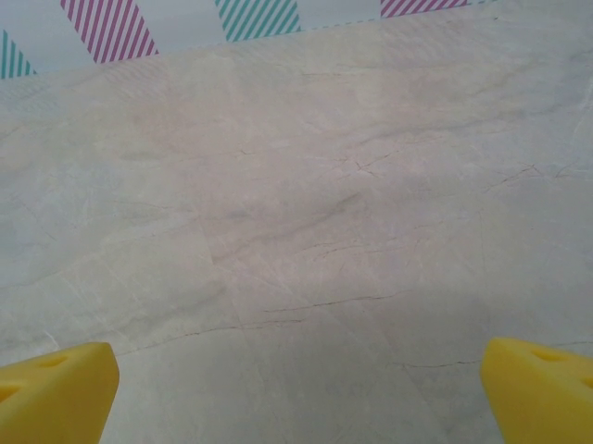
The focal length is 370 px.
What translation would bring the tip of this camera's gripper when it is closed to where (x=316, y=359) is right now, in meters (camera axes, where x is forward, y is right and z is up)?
(0.069, 0.009, -0.026)

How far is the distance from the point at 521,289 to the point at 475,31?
0.846 feet

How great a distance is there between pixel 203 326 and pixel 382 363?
88 millimetres

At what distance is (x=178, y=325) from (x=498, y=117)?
0.239 m

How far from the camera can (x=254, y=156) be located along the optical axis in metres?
0.261

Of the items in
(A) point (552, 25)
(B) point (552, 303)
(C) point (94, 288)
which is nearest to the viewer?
(B) point (552, 303)

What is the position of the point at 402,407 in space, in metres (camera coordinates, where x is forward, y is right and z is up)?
(0.143, 0.044, -0.073)

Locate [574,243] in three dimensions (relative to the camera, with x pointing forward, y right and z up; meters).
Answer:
(0.174, 0.137, -0.010)

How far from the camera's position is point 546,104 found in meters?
0.241

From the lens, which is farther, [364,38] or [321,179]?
[364,38]

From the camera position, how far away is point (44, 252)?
0.780 feet

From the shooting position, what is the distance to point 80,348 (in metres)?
0.086

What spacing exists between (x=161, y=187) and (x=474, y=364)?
0.218 metres

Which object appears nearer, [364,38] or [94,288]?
[94,288]

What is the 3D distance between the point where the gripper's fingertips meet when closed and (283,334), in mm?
82

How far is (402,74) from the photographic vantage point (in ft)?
0.969

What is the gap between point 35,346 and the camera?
19.3cm

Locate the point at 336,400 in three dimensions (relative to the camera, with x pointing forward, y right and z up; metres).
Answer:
(0.150, 0.018, -0.073)

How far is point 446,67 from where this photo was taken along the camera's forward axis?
0.291m

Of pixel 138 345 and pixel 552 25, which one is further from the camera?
pixel 552 25

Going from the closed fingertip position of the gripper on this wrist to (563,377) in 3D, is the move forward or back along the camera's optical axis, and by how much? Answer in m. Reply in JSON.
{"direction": "back", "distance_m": 0.024}

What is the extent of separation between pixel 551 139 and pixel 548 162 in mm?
22

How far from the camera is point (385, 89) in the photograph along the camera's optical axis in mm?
286

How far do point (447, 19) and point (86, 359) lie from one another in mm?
393

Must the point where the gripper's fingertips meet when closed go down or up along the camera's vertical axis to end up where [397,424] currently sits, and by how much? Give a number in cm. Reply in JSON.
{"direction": "down", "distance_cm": 4.3}

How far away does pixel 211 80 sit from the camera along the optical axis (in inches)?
13.79

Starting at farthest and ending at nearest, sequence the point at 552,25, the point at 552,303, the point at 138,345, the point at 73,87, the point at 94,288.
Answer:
1. the point at 73,87
2. the point at 552,25
3. the point at 94,288
4. the point at 138,345
5. the point at 552,303
